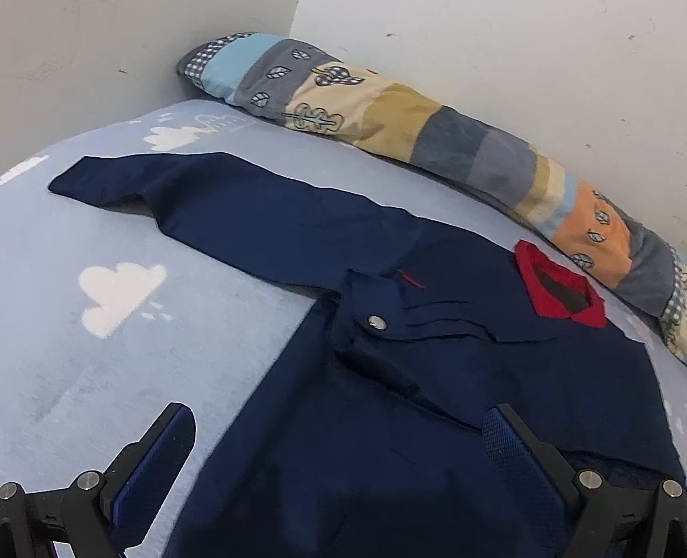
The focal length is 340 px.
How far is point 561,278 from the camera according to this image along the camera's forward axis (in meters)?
0.477

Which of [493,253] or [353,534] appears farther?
[493,253]

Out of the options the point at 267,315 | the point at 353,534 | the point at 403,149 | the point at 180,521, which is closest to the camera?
the point at 180,521

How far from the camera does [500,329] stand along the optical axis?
0.339m

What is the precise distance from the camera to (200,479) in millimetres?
159

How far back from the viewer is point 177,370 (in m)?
0.232

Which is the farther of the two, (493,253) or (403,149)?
(403,149)

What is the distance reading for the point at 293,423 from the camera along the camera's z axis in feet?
0.689

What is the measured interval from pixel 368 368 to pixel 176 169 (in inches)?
13.56

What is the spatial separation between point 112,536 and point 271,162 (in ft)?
1.809

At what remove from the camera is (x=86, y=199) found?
35.0 cm

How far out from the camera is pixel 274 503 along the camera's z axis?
0.165 m

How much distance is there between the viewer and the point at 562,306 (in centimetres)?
40.2

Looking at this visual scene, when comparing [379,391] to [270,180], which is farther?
[270,180]

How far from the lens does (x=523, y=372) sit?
0.301m

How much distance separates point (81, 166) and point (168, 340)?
1.232 feet

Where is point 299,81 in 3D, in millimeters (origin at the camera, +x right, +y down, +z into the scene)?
(-90, -418, 625)

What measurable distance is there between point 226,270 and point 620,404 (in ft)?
1.567

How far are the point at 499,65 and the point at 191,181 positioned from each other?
3.218 ft

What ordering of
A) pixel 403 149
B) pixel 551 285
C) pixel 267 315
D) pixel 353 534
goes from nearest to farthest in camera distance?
1. pixel 353 534
2. pixel 267 315
3. pixel 551 285
4. pixel 403 149

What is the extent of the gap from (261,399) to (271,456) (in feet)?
0.128

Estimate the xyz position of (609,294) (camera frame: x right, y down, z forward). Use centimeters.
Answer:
(53.1, 1.8, 52.6)

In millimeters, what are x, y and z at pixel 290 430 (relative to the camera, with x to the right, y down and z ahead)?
(-35, 99, 206)
